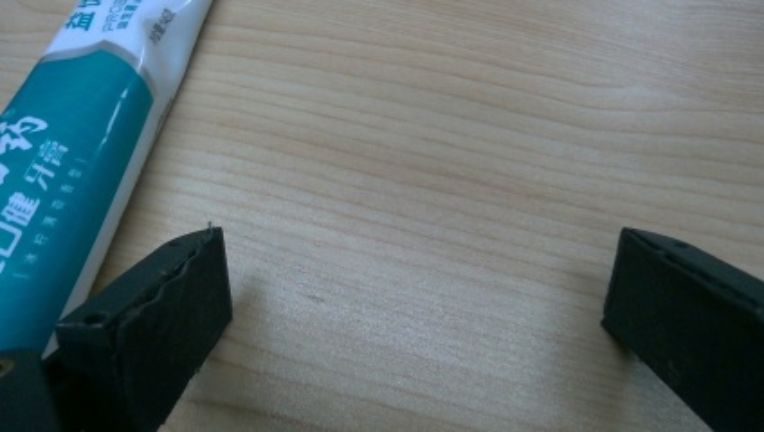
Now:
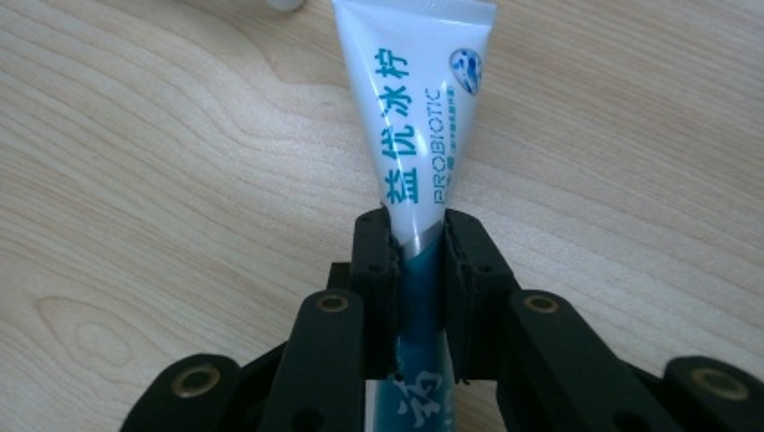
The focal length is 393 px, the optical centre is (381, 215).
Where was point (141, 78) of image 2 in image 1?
out of view
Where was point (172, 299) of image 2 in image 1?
out of view
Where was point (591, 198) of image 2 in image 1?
[335, 38]
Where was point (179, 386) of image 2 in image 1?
on the gripper
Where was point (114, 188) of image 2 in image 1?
out of view
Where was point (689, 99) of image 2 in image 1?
out of view
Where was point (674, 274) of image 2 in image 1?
[416, 79]
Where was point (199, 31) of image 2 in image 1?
out of view
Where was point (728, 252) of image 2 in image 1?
[459, 58]
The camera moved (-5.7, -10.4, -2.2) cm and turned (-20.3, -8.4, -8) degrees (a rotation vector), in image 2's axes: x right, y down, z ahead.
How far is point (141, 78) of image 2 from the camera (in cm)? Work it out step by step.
In image 1: out of view, so can't triangulate
Estimated depth ~ 15.7 cm
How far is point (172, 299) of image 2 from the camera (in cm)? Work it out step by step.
In image 1: out of view, so can't triangulate
Estimated depth ~ 14.5 cm
